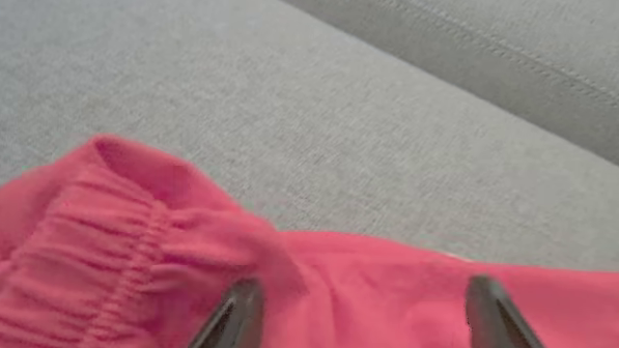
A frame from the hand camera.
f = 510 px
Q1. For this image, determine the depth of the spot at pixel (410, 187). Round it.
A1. 21 cm

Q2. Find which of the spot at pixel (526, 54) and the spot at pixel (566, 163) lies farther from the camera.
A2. the spot at pixel (526, 54)

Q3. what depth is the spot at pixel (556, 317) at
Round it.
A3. 14 cm

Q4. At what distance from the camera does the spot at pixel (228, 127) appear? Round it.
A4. 22 cm

